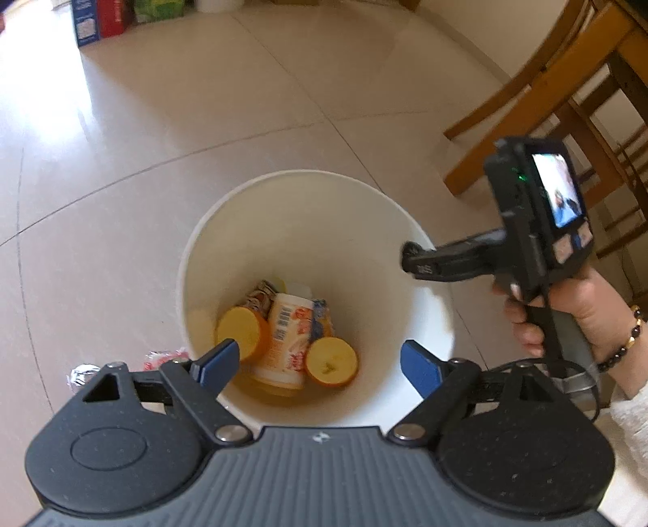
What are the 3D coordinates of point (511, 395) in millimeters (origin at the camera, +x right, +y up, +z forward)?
(54, -35, 69)

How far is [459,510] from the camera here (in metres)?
0.036

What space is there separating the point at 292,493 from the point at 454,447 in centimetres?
3.5

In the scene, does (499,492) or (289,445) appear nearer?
(499,492)

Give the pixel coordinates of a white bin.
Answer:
(307,182)

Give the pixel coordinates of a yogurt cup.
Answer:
(287, 336)

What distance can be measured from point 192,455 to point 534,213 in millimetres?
160

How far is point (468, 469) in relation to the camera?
0.146ft

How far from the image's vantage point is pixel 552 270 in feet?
0.391

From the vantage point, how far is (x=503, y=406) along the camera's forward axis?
6.4 centimetres

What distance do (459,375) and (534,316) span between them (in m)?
0.110

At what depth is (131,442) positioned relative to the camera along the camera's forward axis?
0.049m

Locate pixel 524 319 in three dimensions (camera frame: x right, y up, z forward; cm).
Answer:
(12.9, -2.9, 16.0)

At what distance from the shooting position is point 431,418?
6.5 centimetres

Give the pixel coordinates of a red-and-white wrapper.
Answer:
[161,358]

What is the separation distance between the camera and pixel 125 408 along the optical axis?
0.060m

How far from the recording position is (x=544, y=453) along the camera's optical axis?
0.043m

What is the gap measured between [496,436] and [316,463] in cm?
4.1
